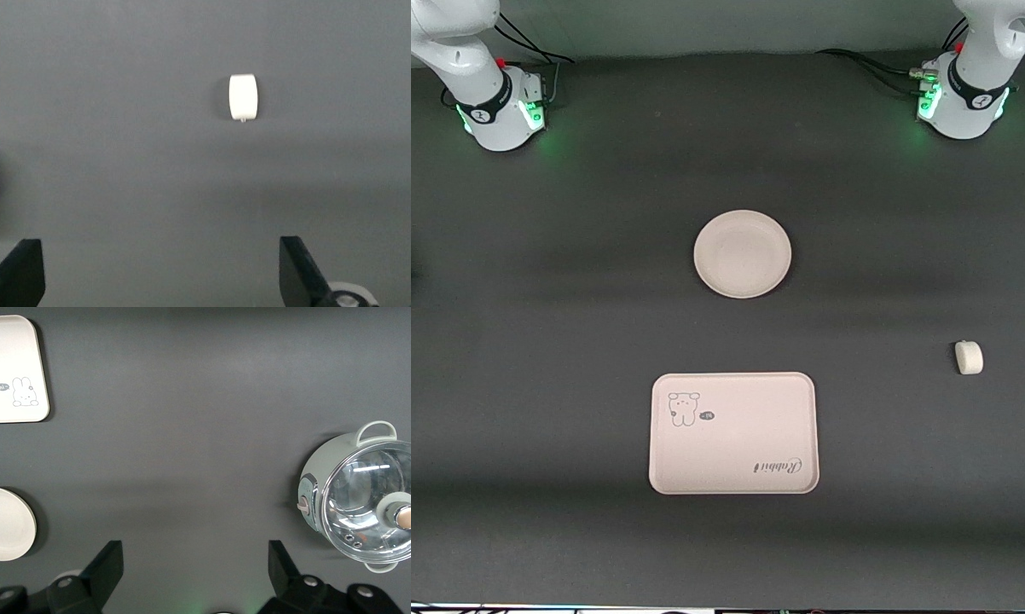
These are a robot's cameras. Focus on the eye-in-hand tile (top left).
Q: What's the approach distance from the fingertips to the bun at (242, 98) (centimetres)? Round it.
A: About 40 cm.
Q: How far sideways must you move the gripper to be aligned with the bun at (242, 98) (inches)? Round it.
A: 3 in right.
